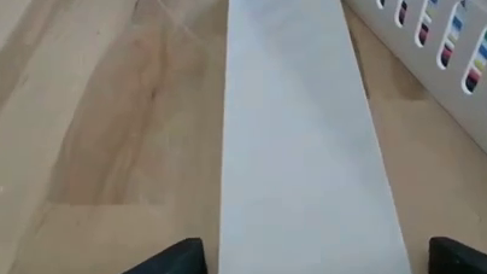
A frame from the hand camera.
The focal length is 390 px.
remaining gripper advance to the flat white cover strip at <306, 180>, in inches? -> 0.4 inches
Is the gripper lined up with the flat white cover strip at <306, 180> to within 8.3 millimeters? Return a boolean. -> false
